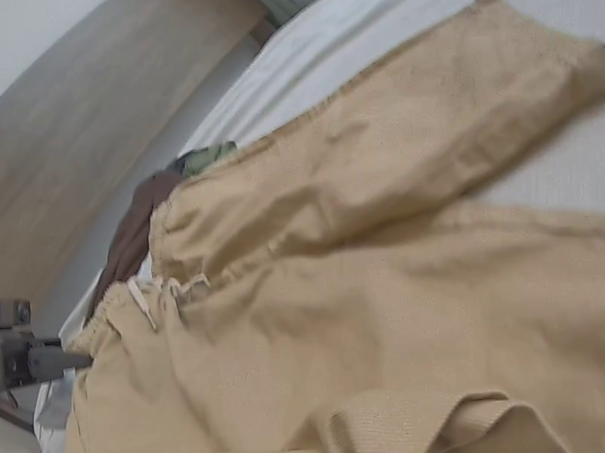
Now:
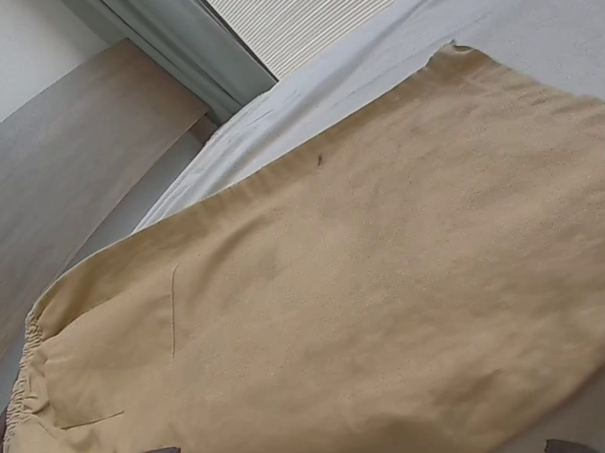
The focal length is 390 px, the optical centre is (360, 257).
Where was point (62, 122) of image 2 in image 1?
[133, 23]
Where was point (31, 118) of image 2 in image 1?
[104, 20]
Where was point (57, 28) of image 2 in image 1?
out of view
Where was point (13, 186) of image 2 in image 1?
[91, 82]
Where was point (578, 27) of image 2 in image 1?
out of view
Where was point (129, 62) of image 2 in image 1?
out of view
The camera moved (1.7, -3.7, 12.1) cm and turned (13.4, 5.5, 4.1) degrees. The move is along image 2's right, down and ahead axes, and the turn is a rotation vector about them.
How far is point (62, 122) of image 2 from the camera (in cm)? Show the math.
Same point in image 1: (133, 23)
Lens distortion: too large to triangulate
Estimated depth ≈ 88.4 cm
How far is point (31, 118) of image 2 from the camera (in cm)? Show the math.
Same point in image 1: (104, 20)
Lens distortion: too large to triangulate
Estimated depth ≈ 82.1 cm
